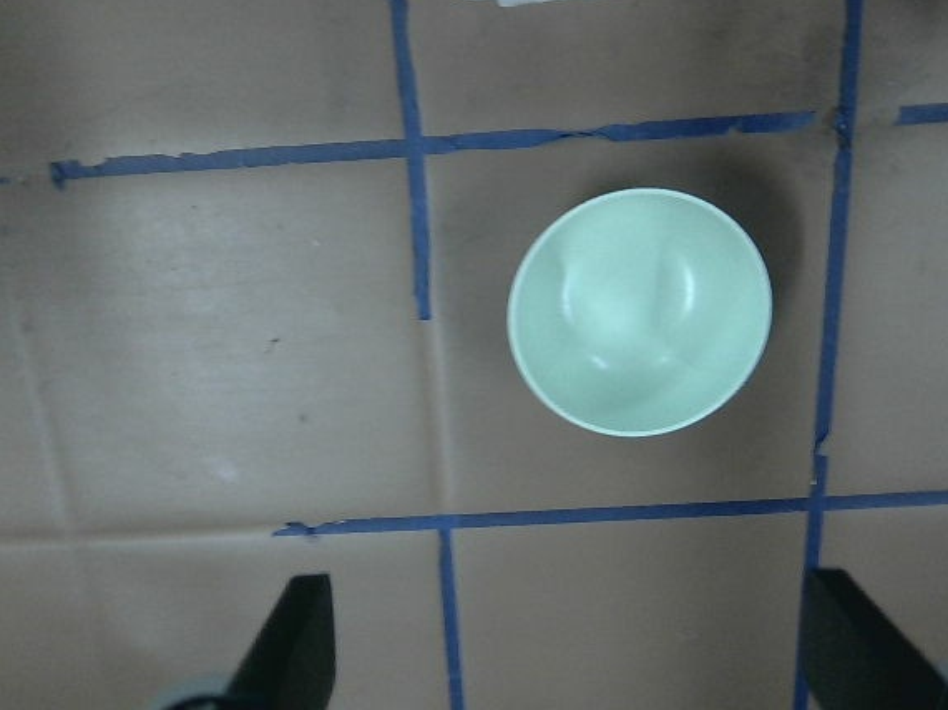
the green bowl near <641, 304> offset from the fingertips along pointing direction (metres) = 0.295
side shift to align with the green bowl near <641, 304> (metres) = 0.066 right
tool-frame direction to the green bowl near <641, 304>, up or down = up
